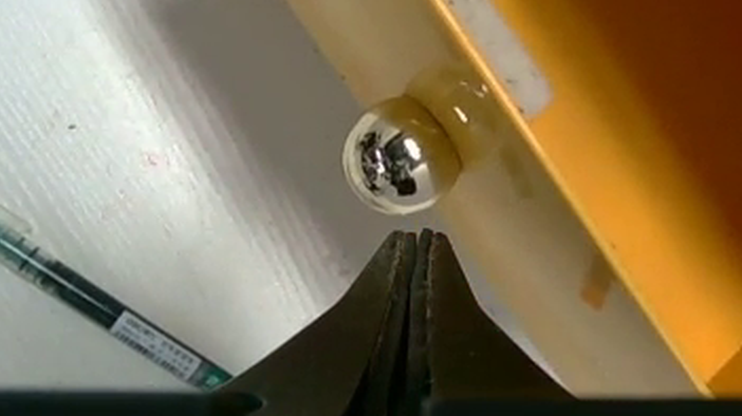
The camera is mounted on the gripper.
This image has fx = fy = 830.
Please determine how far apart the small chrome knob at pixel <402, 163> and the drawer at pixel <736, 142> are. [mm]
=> 112 millimeters
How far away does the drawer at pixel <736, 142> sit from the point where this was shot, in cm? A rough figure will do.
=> 23 centimeters
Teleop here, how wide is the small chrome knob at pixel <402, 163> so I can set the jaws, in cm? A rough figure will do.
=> 2 centimeters
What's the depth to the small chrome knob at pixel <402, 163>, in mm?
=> 155 millimeters
